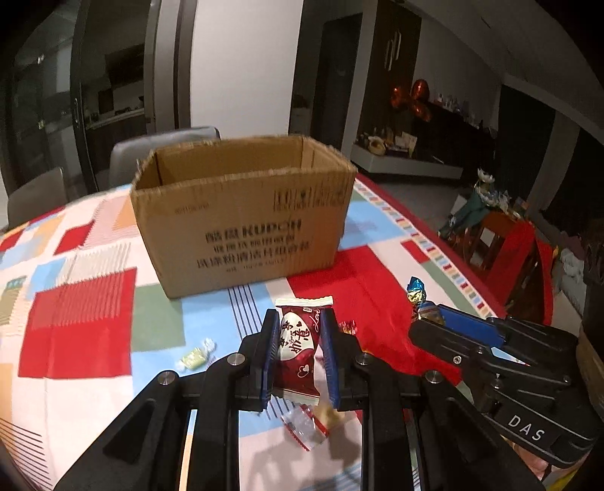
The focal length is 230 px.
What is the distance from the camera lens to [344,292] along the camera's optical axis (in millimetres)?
306

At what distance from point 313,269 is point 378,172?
229.3cm

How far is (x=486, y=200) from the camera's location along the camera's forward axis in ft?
4.800

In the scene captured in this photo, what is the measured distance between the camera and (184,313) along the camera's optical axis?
0.827ft

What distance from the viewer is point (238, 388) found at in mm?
71

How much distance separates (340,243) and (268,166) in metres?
0.171

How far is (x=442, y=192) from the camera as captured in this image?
269.5cm

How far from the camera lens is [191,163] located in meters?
0.288

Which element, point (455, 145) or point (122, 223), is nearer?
point (122, 223)

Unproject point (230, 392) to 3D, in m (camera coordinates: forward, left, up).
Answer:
(0.065, 0.023, -0.045)

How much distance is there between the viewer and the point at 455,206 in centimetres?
173.6

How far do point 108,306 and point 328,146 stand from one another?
3.200 m

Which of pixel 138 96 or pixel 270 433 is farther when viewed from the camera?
pixel 138 96

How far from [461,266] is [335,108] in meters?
2.947

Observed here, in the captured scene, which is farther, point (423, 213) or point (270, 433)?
point (423, 213)

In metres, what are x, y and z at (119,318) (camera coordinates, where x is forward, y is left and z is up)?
(0.226, 0.231, -0.080)

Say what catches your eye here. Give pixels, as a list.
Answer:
- clear-and-red wrapper [306,425]

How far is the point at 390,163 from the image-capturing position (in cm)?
222.6
